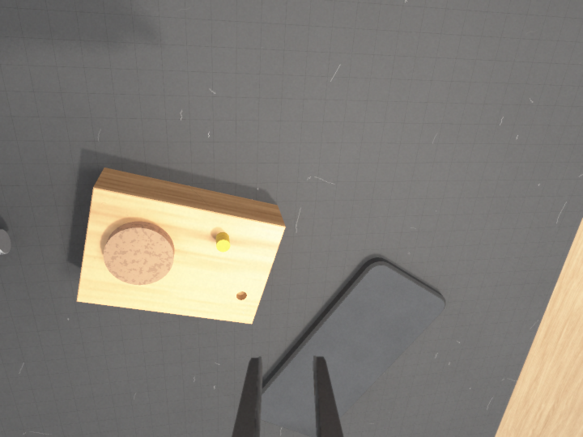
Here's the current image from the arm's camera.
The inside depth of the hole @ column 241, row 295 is 5mm.
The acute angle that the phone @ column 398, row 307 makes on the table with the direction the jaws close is 52 deg.
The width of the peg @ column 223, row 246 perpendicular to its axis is 7mm.
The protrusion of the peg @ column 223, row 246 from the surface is 9mm.
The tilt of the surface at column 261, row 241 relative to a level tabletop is 0 deg.
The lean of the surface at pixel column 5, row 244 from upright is 0 deg.
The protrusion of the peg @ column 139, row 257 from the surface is 7mm.
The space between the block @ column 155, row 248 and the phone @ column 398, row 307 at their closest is 54mm.
